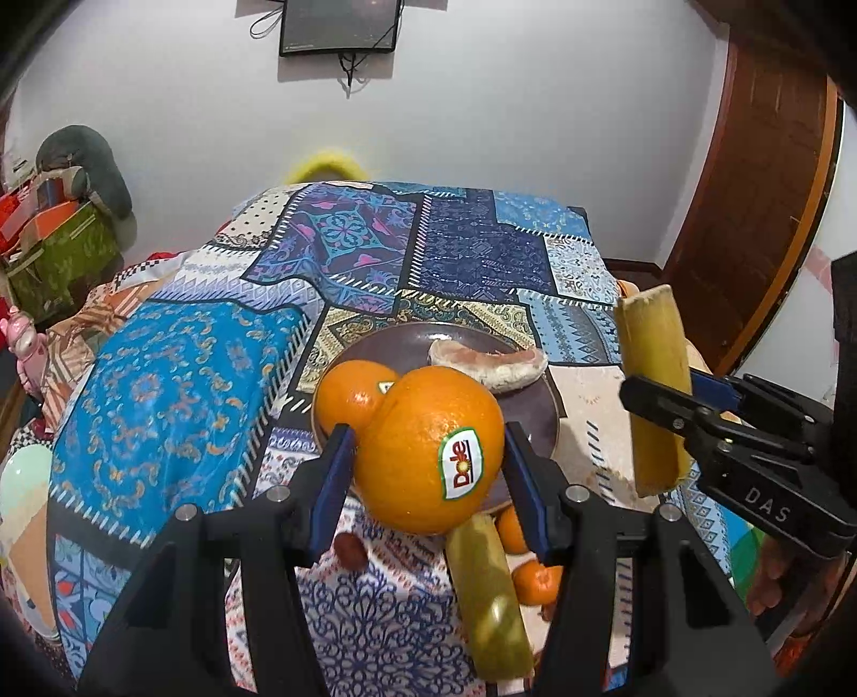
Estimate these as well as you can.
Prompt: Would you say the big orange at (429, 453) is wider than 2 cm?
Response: Yes.

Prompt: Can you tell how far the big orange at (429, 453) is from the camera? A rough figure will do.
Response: 9 cm.

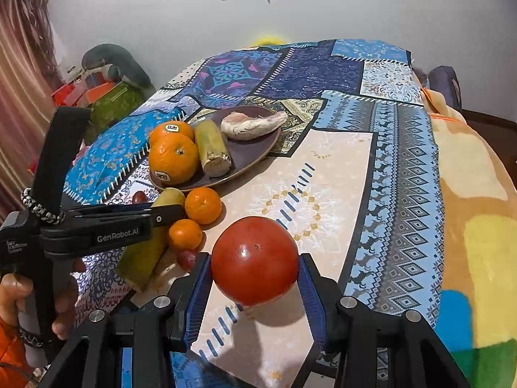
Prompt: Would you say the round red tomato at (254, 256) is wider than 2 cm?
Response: Yes.

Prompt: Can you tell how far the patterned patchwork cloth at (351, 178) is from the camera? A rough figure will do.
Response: 22 cm.

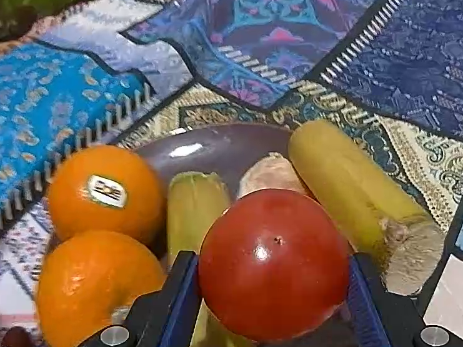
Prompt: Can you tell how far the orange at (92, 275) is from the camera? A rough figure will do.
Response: 14 cm.

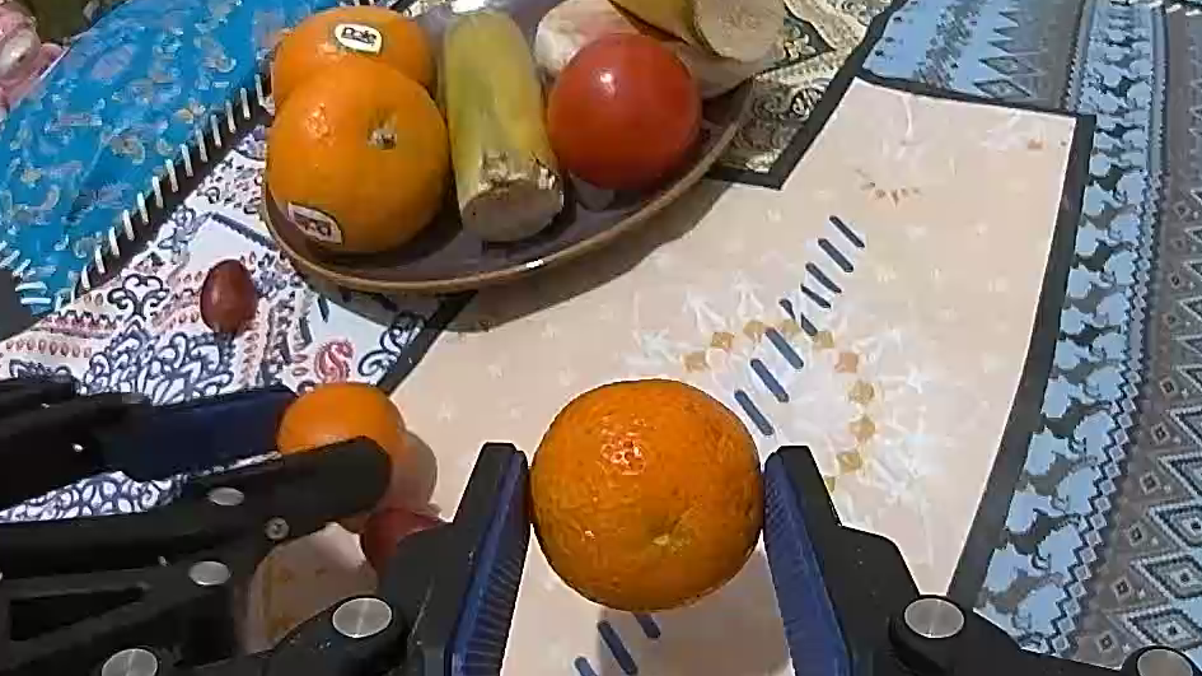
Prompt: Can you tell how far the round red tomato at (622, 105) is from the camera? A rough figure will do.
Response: 23 cm.

